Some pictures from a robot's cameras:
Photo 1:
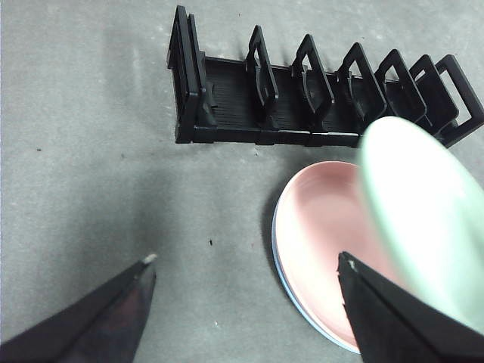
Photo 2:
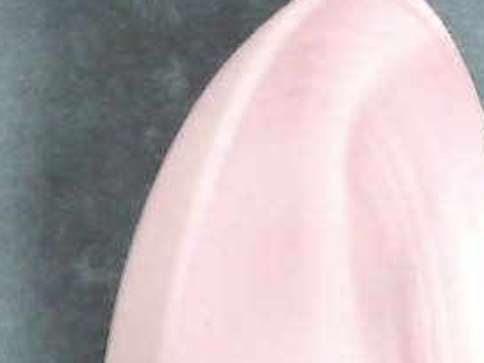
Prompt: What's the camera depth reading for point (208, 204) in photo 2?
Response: 5.1 inches

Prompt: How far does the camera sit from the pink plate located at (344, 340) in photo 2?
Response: 8.6 inches

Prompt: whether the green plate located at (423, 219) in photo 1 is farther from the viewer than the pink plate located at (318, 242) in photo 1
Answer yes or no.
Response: no

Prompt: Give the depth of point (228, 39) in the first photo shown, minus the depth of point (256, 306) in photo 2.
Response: 11.3 inches

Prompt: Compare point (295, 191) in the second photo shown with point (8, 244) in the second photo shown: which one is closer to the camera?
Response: point (295, 191) in the second photo shown

